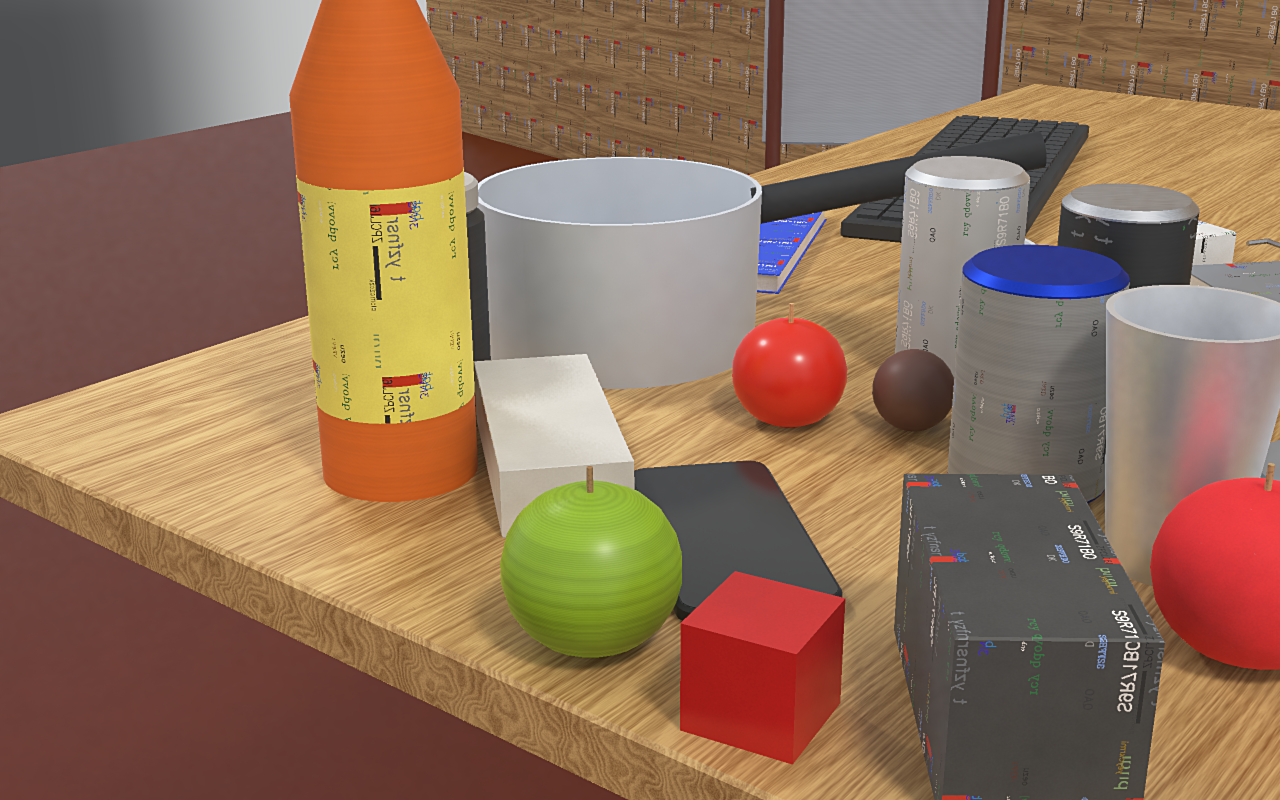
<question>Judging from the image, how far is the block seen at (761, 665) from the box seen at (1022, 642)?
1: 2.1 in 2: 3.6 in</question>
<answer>2</answer>
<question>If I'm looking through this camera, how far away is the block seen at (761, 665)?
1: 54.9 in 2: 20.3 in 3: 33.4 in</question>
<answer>2</answer>
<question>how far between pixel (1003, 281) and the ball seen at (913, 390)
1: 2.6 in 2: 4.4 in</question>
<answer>2</answer>
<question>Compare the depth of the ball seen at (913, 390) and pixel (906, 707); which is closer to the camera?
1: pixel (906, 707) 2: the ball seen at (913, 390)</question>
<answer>1</answer>
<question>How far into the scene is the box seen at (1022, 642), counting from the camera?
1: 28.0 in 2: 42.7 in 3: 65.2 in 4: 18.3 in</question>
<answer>4</answer>
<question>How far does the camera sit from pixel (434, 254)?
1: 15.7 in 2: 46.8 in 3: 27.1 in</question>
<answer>3</answer>
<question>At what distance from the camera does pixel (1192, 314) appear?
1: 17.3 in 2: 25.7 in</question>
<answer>2</answer>
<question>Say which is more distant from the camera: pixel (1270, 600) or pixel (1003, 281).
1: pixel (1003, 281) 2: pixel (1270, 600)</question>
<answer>1</answer>
